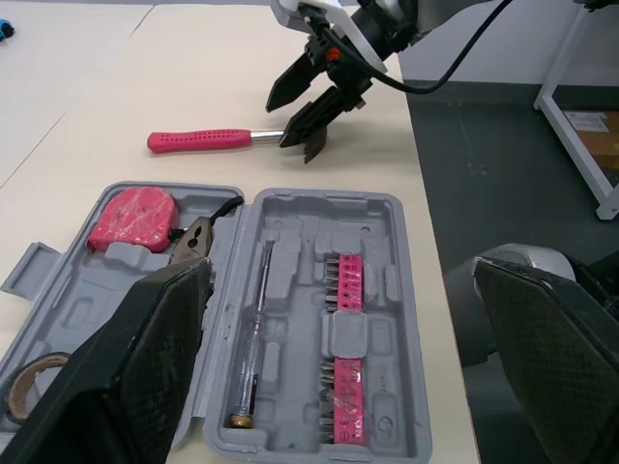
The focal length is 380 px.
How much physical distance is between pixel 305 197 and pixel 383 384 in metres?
0.15

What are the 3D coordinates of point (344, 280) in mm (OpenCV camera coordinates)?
(22, 31, 258)

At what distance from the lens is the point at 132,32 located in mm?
564

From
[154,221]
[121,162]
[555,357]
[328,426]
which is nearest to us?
[555,357]

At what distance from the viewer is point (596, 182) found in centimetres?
121.3

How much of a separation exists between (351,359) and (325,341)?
20 millimetres

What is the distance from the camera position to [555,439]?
69mm

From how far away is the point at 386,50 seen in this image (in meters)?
0.32

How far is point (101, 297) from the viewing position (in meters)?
0.26

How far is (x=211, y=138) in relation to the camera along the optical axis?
1.229 ft

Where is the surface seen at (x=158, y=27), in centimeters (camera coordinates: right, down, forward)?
(-23.7, -32.0, 57.7)

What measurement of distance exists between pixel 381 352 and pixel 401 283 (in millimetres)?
47

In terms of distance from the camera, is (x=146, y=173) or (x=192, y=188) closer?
(x=192, y=188)

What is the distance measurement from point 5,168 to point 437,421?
43.7 centimetres

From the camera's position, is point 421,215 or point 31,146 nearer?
point 421,215

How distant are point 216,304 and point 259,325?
0.103ft

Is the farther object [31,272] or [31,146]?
[31,146]

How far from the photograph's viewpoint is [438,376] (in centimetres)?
23.7

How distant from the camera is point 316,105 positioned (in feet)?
1.14

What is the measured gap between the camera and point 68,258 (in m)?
0.27

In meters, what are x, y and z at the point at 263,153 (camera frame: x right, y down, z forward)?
(-0.048, -0.081, 0.378)

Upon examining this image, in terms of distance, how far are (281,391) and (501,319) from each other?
167 mm

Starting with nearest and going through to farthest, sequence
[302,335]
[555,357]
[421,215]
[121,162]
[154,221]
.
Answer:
[555,357] < [302,335] < [154,221] < [421,215] < [121,162]
